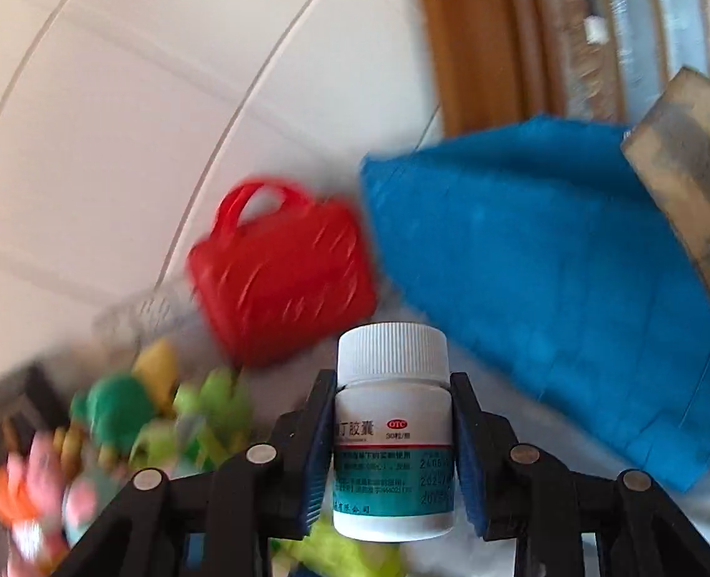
Query: Work out how far the blue basket near 534,274 is from the camera's viewpoint. Give it in centimetres.
Result: 30.3 cm
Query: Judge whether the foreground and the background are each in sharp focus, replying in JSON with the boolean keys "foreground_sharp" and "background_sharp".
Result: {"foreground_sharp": true, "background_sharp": false}
Query: Of the two, the white medicine bottle near 393,436 and the red case near 278,268, which one is farther back?
Result: the red case
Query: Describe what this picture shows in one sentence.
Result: A black two-fingered gripper holds a white bottle with a teal and white label, with a red case, a blue open container and some colorful toys blurred in the background.
Query: Estimate the distance between the camera and the surface at 120,186. Give it in centimetres.
Result: 54.4 cm
Query: Give me the range from the camera to the surface at 609,70. Give it in centimetres.
Result: 95.3 cm
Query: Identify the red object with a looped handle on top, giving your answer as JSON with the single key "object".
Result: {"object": "small carrying case"}
